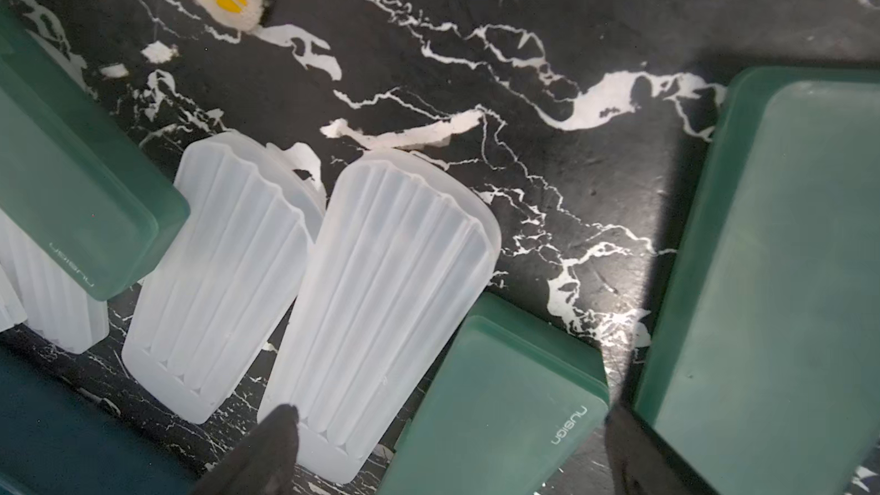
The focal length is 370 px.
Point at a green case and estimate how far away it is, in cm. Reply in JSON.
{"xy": [512, 406], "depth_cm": 16.7}
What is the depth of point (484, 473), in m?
0.193
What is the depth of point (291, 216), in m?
0.185
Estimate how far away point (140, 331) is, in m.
0.252
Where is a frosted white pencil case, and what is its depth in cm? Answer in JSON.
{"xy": [405, 256], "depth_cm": 16.7}
